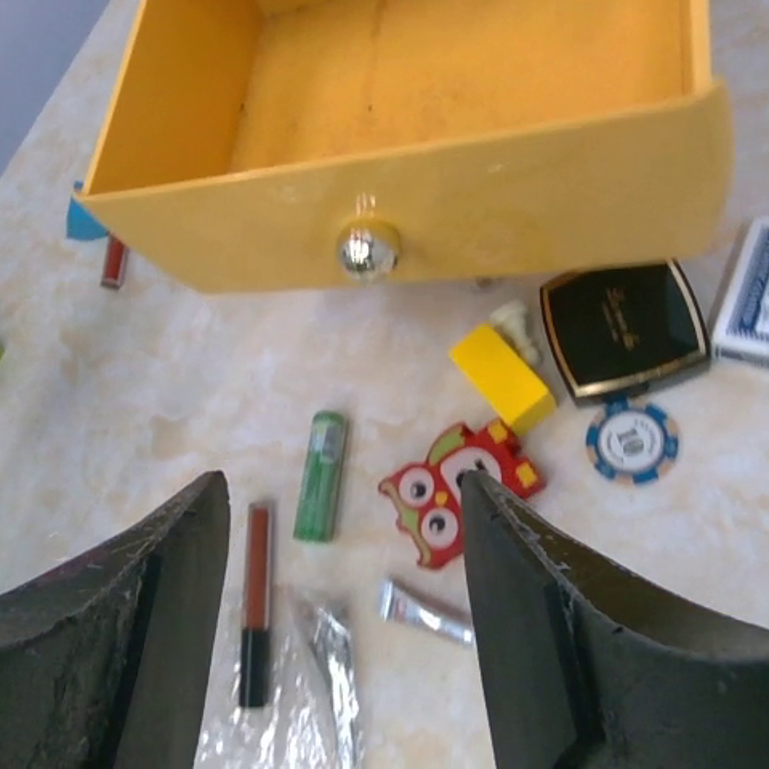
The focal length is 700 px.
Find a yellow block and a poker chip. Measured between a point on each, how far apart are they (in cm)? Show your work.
Yellow block: pixel (502, 377), depth ~ 32.8 cm
Poker chip: pixel (635, 431), depth ~ 31.6 cm
Offset across the image ~ 6.4 cm
Depth offset = 32.8 - 31.6 = 1.2 cm
Total distance = sqrt(offset across the image**2 + depth offset**2) = sqrt(6.4**2 + 1.2**2) = 6.5 cm
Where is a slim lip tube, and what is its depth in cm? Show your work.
Pixel: (261, 521)
Opposite edges: (253, 707), (261, 504)
Size in pixels = sqrt((261 - 253)**2 + (707 - 504)**2) = 203 px
Actual size ~ 10.1 cm
Depth = focal length * actual size / size in pixels = 700 * 10.1 / 203 = 34.8 cm
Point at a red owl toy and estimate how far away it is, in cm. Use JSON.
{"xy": [422, 492], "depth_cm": 33.2}
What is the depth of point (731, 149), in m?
0.195
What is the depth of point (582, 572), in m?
0.092
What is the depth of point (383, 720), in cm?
32.2
